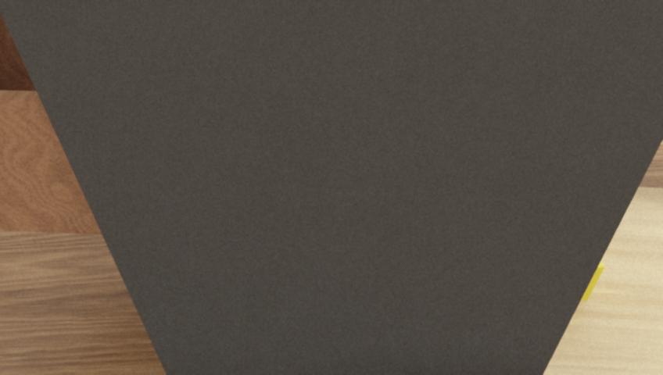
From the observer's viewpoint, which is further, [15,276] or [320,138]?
[15,276]

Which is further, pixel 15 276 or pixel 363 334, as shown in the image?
pixel 15 276

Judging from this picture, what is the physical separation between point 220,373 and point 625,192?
1.129 ft

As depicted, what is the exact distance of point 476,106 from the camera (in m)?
0.259

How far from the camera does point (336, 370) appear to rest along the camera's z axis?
44.2 cm

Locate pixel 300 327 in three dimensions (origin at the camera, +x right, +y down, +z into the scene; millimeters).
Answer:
(-23, 105, 402)

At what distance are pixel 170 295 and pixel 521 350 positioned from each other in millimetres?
262

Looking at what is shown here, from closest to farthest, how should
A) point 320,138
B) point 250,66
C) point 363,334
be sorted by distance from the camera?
point 250,66 → point 320,138 → point 363,334

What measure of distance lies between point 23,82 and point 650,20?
520mm

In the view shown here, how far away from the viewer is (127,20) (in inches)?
9.48

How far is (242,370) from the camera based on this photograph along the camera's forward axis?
0.453 m

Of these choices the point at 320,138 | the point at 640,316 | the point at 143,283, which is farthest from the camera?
the point at 640,316

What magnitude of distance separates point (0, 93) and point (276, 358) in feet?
0.895

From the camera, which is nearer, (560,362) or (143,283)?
(143,283)

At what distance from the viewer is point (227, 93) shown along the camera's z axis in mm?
264

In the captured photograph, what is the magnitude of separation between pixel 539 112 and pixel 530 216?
0.236 feet

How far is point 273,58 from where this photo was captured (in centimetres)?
24.9

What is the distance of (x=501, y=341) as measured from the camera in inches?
15.58

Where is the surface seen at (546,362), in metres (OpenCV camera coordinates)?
(0.165, 0.135, 0.412)

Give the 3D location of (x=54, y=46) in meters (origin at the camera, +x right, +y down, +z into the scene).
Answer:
(-0.130, -0.066, 0.252)

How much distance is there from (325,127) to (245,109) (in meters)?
0.042

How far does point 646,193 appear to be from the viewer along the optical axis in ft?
2.166

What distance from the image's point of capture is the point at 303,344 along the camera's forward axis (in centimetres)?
41.8
